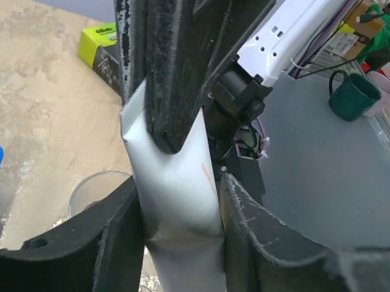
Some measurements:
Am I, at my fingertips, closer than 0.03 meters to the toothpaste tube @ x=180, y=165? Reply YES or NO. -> NO
